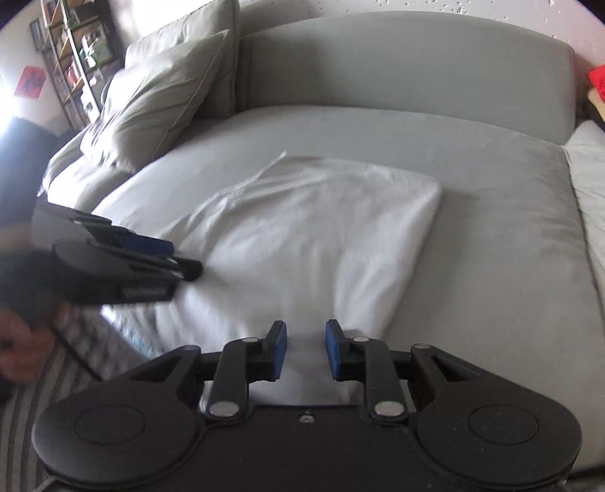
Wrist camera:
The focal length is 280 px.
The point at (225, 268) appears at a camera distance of 21.5 cm.
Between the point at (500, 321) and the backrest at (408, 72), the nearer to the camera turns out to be the point at (500, 321).
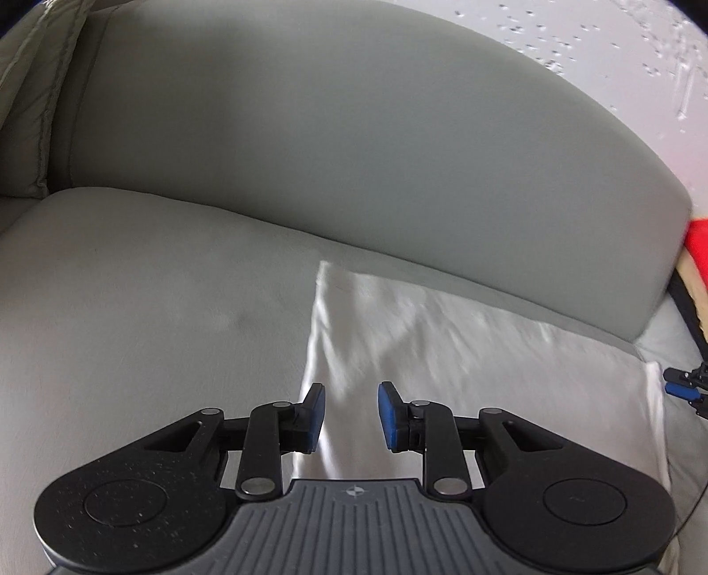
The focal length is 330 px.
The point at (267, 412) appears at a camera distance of 9.4 cm.
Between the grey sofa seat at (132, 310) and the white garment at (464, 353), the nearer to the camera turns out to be the grey sofa seat.
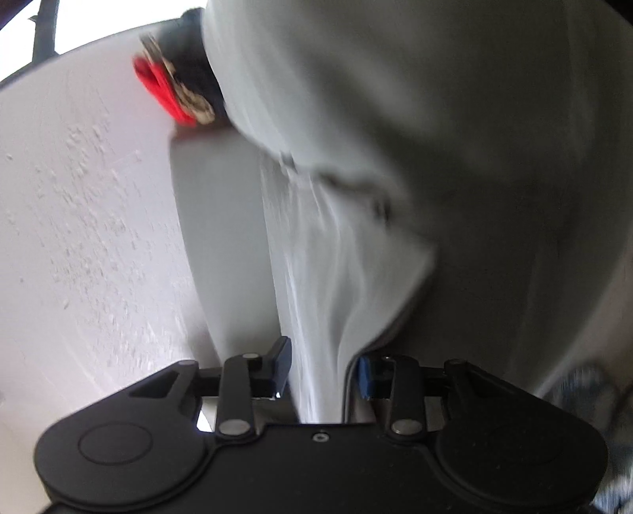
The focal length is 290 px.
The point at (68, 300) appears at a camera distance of 76.5 cm.
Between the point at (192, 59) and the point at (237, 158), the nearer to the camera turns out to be the point at (192, 59).
